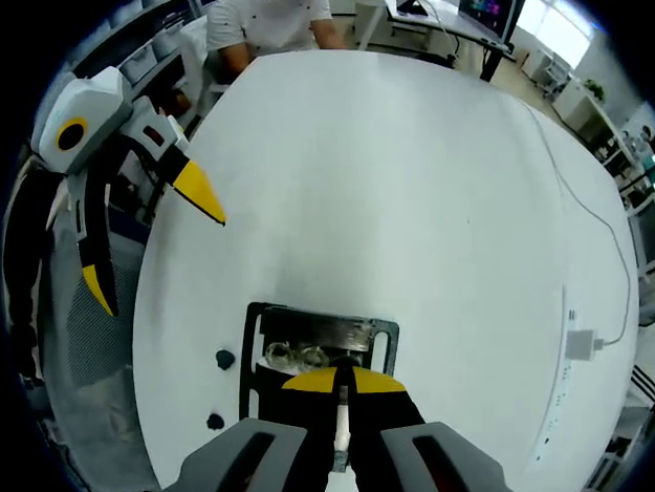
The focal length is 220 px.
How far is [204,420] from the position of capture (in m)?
0.16

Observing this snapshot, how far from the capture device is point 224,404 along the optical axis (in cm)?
16.4

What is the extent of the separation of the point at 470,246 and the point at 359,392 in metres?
0.19

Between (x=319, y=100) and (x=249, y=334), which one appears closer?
(x=249, y=334)

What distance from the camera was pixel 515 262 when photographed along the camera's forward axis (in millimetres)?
186

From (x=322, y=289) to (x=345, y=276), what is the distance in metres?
0.02

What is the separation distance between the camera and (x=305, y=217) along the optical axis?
0.22 metres

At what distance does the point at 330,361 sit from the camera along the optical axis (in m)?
0.13

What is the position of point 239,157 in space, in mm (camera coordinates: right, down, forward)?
(-111, -112, 250)

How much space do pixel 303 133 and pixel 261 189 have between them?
9.1cm

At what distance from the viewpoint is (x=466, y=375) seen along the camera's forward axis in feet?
0.52

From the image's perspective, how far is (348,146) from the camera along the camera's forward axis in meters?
0.24

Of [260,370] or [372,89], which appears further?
[372,89]

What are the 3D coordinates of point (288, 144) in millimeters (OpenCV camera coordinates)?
(-48, -125, 249)

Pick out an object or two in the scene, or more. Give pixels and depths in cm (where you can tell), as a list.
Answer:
- white plug (580,344)
- vials (312,357): 13.2 cm

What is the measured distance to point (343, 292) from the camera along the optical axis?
7.56 inches

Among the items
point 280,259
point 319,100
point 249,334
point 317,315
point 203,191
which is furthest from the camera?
point 319,100

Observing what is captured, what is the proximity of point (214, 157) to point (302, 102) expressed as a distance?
14.7 cm
